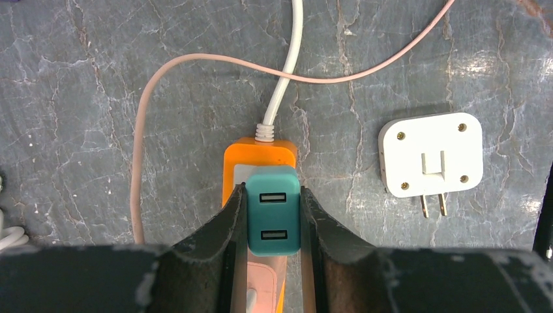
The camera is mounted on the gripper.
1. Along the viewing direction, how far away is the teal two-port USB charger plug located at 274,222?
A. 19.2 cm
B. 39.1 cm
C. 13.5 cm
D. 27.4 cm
C
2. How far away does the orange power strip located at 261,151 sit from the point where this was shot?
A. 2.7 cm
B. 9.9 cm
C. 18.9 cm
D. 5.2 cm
C
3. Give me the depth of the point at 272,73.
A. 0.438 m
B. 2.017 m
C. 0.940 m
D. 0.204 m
D
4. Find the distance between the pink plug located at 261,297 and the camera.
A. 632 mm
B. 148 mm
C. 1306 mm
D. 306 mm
B
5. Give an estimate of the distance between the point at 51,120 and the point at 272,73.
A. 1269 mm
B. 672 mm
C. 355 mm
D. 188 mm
D
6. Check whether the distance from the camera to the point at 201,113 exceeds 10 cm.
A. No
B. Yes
B
